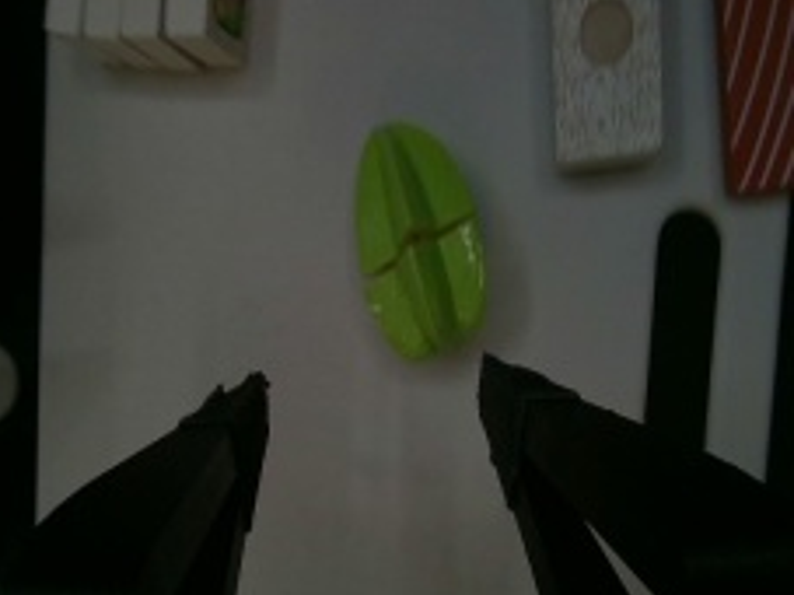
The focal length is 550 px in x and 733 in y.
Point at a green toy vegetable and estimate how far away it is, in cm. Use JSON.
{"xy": [417, 232], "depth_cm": 19.1}
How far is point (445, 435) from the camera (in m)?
0.238
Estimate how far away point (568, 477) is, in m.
0.100
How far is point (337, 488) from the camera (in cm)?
25.5
